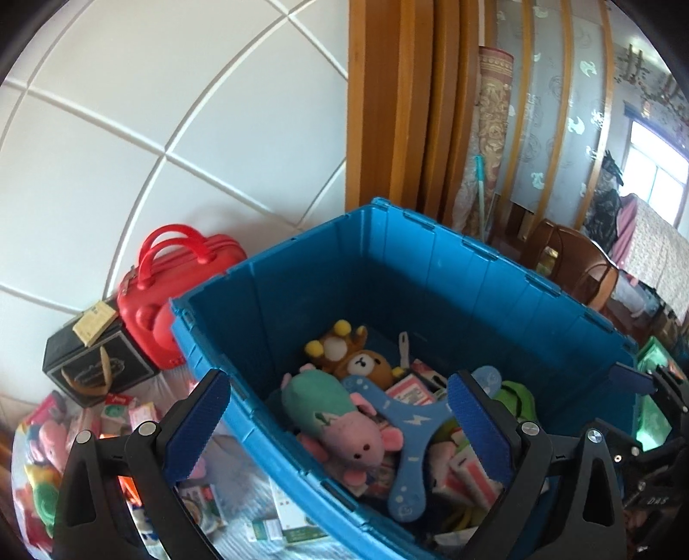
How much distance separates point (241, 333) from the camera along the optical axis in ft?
1.279

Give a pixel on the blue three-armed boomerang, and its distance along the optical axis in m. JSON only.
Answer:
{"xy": [409, 444], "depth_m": 0.334}

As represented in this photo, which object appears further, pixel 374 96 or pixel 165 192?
pixel 374 96

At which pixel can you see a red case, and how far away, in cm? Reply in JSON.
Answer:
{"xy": [172, 284], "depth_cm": 42.8}

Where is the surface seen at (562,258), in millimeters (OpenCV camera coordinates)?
(896, -142, 782)

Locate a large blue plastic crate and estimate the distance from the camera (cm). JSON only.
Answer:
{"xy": [431, 259], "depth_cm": 45.3}

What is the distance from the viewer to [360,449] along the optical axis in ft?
0.921

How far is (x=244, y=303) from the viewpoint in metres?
0.373

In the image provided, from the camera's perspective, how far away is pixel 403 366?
50.9cm

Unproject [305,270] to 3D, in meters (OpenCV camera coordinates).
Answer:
(-0.056, -0.039, 0.432)

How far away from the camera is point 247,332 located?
398 mm

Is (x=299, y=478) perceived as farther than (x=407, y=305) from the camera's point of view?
No

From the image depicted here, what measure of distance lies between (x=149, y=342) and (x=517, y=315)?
0.695 meters

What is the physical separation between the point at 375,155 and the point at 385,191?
126mm

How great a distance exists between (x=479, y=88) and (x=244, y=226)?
1031 mm

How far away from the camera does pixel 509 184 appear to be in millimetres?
1095

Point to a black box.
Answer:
(95, 358)

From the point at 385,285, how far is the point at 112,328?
594 millimetres

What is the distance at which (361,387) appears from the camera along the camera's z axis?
41.8 cm

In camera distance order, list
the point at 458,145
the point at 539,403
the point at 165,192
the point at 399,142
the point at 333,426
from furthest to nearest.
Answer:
the point at 458,145 > the point at 399,142 > the point at 165,192 > the point at 539,403 > the point at 333,426

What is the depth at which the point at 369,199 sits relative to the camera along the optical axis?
701mm
